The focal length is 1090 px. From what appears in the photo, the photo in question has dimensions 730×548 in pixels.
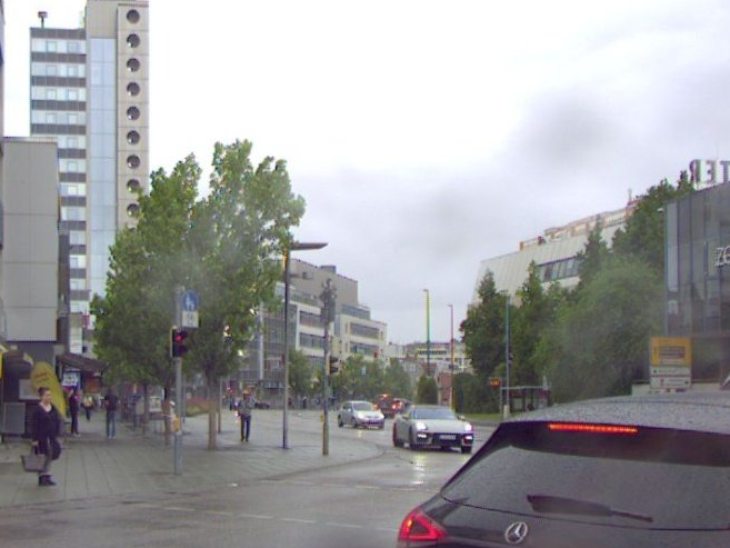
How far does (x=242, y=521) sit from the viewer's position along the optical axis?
11280mm

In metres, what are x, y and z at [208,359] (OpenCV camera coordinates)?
(-4.85, 2.52, 33.27)

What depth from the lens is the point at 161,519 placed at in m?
11.5

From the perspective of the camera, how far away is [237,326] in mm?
33711

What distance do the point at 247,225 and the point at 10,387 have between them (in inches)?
341

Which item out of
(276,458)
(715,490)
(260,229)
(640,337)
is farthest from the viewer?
(640,337)

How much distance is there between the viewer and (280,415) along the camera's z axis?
3406 centimetres

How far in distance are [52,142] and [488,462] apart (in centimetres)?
3191

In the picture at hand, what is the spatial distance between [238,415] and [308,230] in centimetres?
811

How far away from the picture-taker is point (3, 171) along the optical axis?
32797 mm

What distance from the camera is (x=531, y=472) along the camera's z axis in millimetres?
3687

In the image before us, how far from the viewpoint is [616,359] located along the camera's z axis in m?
74.6

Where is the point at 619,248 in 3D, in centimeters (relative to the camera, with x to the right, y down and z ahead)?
(1707, -155, 8015)

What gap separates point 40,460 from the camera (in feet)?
58.2

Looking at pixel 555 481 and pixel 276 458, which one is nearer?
pixel 555 481

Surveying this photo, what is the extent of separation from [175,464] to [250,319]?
39.1 ft

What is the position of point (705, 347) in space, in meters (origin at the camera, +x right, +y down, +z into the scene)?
(21.31, 4.71, 74.75)

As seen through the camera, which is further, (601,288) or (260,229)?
(601,288)

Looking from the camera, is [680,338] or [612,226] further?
[612,226]

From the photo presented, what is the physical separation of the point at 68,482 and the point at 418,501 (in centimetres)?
1284

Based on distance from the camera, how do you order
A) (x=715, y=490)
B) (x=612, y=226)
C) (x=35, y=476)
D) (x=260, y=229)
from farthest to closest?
(x=612, y=226), (x=260, y=229), (x=35, y=476), (x=715, y=490)

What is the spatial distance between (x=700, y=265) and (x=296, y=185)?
31.1 meters

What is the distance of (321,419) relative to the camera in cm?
3115
